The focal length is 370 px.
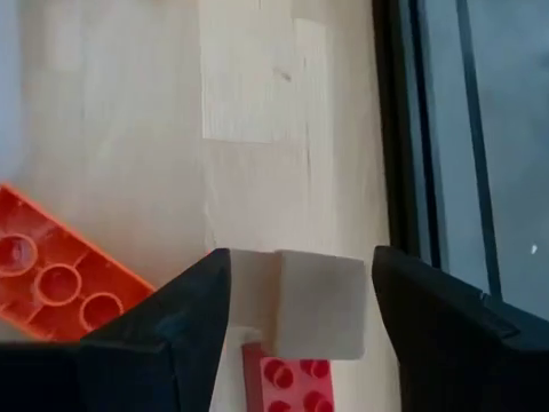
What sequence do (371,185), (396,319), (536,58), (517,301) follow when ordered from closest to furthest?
(396,319) → (371,185) → (517,301) → (536,58)

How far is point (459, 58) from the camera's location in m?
1.565

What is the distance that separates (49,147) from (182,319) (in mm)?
106

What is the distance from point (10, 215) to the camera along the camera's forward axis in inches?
4.24

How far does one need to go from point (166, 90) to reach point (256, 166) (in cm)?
5.0

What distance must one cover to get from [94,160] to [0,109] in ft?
0.116

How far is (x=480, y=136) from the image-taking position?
1559 millimetres

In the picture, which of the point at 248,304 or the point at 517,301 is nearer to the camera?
the point at 248,304

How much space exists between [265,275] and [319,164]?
0.086 meters

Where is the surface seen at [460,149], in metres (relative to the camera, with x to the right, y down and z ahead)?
(0.742, -0.226, 1.508)

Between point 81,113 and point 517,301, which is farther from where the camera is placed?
point 517,301

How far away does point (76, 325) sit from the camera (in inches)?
4.45

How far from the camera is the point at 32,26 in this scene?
136 mm

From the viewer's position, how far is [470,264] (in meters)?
1.464

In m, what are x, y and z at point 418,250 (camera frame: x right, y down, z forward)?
(0.073, 0.022, 0.191)

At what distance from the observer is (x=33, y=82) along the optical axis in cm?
13.5

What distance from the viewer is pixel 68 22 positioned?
142 millimetres
